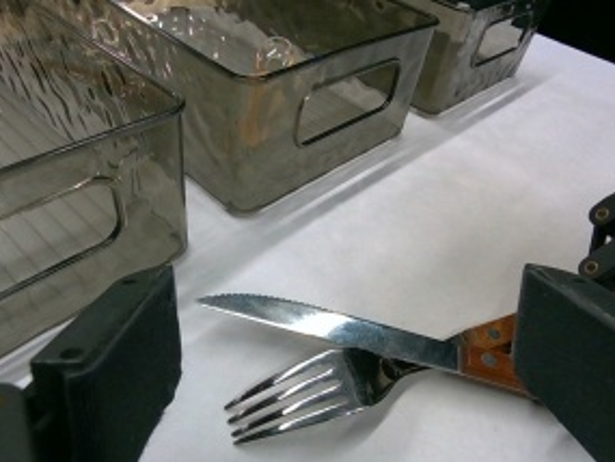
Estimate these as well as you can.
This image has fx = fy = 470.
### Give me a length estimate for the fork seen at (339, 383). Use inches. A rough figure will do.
I'd put the fork seen at (339, 383) at 3 in.

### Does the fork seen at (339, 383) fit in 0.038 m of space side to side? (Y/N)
Y.

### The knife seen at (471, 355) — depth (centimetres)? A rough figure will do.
Looks like 19 cm.

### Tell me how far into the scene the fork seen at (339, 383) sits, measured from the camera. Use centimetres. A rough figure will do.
The fork seen at (339, 383) sits about 17 cm away.

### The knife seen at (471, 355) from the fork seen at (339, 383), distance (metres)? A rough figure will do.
About 0.06 m, straight-line.

